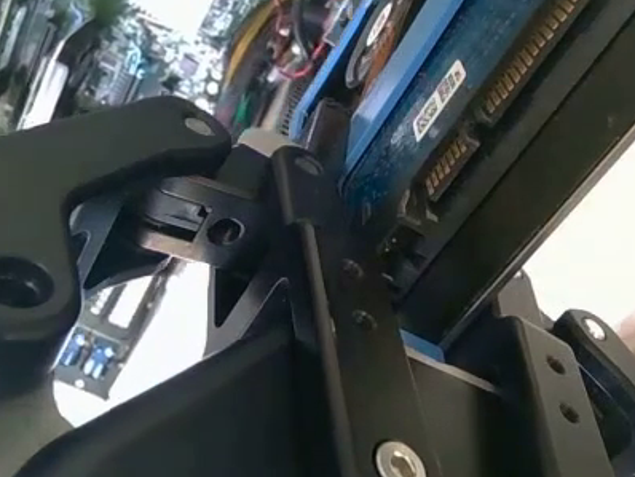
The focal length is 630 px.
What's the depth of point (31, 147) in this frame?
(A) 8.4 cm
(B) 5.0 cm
A
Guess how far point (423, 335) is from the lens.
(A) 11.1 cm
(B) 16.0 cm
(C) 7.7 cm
A
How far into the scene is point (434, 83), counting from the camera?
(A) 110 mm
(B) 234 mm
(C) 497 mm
A
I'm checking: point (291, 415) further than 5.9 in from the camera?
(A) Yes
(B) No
B
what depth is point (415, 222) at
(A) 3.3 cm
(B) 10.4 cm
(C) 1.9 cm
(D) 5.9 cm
B
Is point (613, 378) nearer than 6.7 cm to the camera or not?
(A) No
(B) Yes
A
